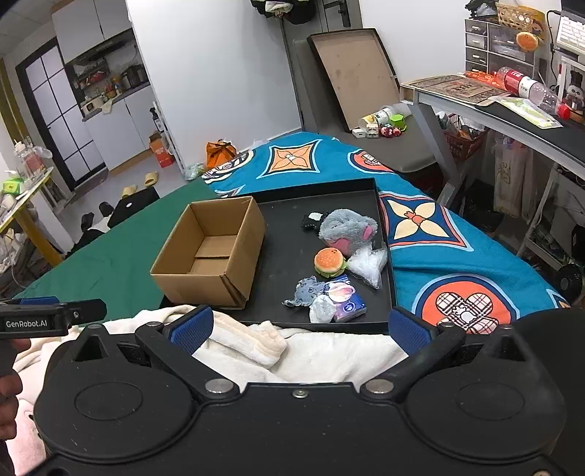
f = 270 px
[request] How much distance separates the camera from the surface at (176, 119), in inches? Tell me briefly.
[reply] Measured from the camera, the surface at (176, 119) is 58.9in away.
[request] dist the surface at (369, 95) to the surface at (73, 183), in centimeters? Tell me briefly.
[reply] The direct distance between the surface at (369, 95) and the surface at (73, 183) works out to 352.0cm.
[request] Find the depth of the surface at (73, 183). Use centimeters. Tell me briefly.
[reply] In camera coordinates, the surface at (73, 183) has a depth of 251.4cm.
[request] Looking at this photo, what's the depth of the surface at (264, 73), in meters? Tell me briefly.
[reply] The depth of the surface at (264, 73) is 1.601m.
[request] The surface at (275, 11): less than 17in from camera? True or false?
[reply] false
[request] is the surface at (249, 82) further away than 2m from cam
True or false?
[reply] false
